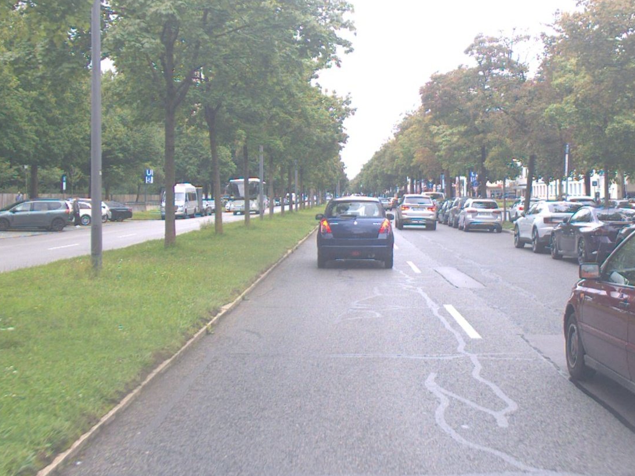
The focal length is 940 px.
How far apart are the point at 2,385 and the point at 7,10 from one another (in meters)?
5.35

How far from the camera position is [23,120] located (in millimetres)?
50860

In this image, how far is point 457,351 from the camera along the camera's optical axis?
949 centimetres

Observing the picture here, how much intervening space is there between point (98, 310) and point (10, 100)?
45.1 m

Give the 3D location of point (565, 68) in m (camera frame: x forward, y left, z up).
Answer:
(30.66, -8.25, 5.38)

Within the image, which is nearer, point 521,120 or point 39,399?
point 39,399

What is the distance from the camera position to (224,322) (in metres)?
11.7

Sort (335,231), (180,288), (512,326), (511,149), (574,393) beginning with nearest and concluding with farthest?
(574,393) → (512,326) → (180,288) → (335,231) → (511,149)

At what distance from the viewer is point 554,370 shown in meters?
8.44

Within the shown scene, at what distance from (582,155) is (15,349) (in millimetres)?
24901

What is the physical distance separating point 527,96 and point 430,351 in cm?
2895

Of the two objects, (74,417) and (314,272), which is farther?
(314,272)

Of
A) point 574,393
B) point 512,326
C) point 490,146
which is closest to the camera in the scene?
point 574,393

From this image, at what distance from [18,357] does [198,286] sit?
588 cm

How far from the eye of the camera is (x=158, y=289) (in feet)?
44.3

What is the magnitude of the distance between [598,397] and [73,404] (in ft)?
12.7

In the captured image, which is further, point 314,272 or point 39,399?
point 314,272

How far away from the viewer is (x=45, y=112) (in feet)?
181

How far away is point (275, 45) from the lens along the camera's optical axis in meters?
21.8

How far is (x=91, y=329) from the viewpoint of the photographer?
9.53 m

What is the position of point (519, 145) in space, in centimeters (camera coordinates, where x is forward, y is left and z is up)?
(4231, -922, 402)

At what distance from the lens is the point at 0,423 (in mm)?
5623

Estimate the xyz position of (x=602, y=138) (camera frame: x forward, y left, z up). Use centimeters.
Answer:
(2991, -923, 305)
